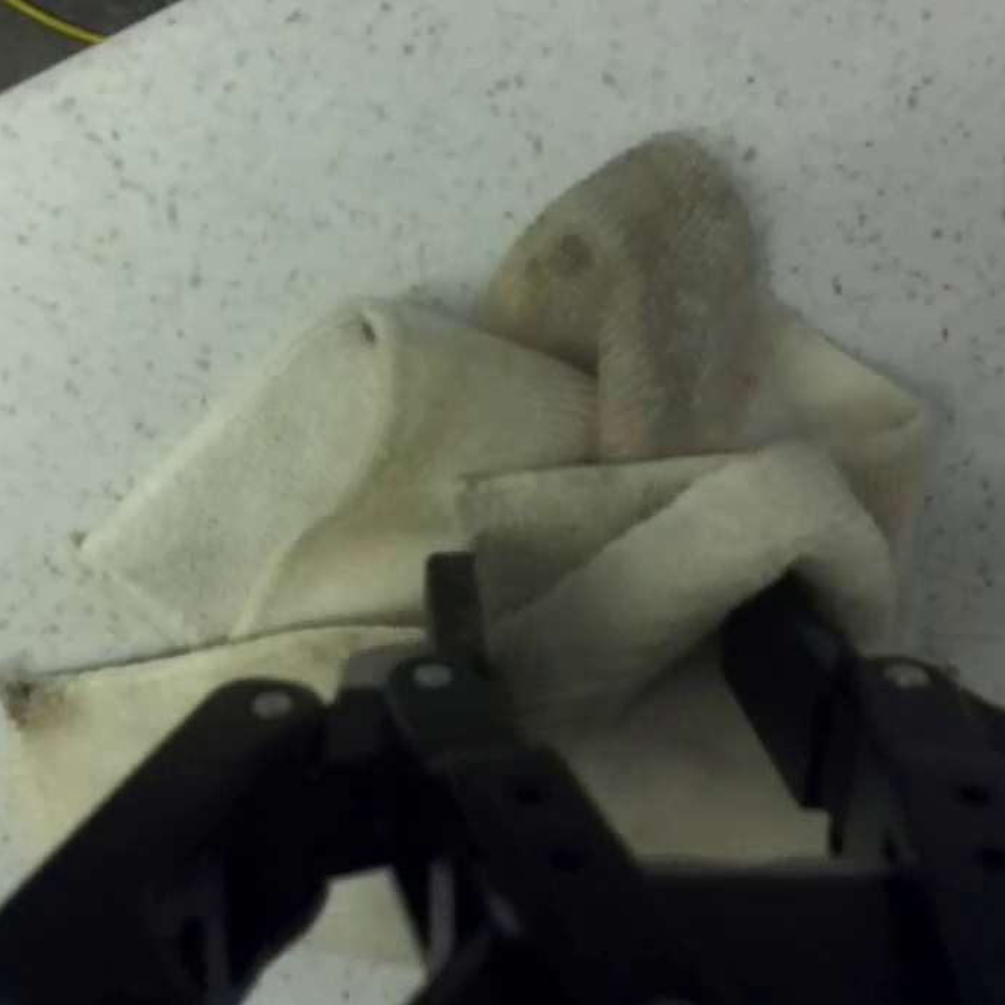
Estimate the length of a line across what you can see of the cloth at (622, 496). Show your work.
Physical size ≈ 14.8 cm
Endpoints: (137, 492), (916, 500)
Size in pixels = √((916 − 137)² + (500 − 492)²) = 779 px
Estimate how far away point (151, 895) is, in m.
0.091
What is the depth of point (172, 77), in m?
0.194
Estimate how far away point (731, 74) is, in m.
0.198
